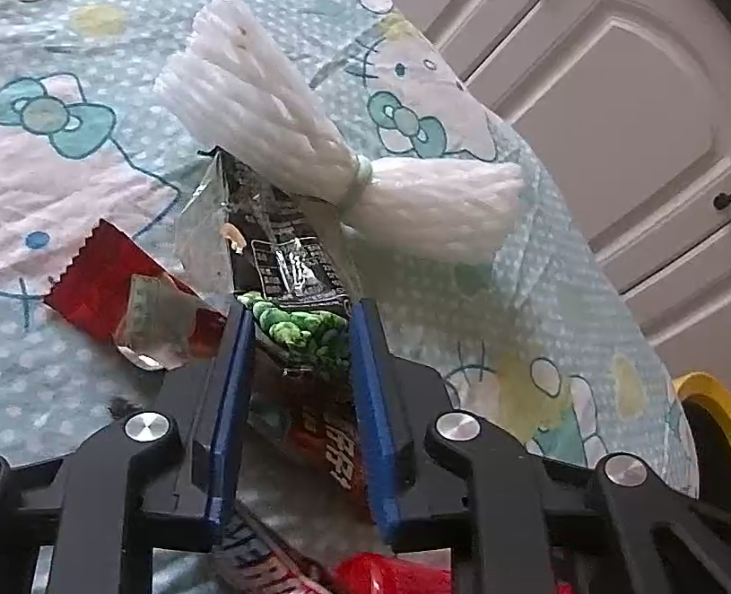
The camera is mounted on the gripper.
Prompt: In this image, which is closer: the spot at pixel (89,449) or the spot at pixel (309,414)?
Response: The spot at pixel (89,449).

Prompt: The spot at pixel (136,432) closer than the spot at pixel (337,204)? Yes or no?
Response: Yes.

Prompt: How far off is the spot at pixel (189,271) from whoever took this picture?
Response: 14.5 centimeters.

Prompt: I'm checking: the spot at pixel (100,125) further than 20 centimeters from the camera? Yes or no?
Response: No.

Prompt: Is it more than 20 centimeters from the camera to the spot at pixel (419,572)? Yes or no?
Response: No.

